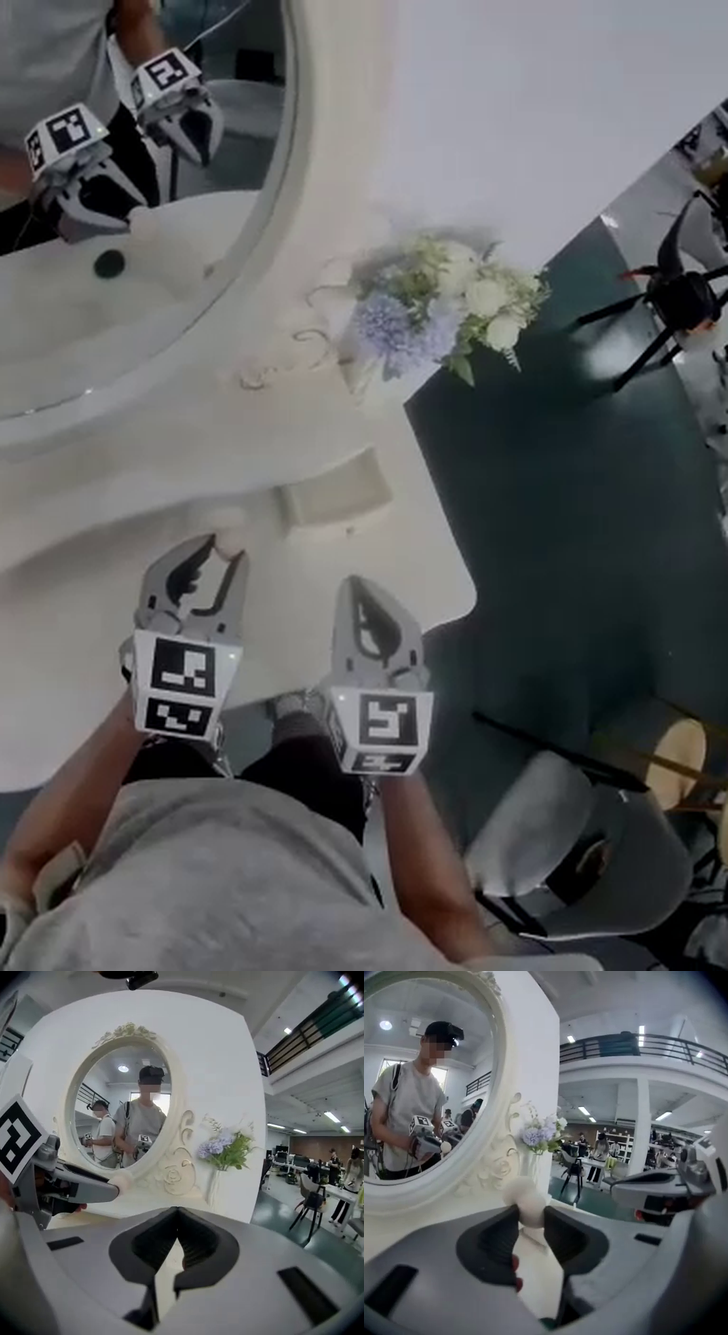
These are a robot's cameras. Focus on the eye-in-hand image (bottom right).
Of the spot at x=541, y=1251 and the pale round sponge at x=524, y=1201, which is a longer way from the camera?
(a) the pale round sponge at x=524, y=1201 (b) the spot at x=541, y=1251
(b)
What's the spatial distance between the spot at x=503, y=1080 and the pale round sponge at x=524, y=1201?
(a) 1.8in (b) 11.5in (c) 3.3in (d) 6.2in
(b)
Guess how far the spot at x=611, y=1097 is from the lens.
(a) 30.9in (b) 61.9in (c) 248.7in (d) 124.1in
(d)
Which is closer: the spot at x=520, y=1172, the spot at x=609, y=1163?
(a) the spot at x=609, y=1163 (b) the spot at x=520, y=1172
(b)
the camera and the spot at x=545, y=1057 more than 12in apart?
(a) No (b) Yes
(b)
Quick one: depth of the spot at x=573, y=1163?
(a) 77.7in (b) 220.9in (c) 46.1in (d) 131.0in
(a)
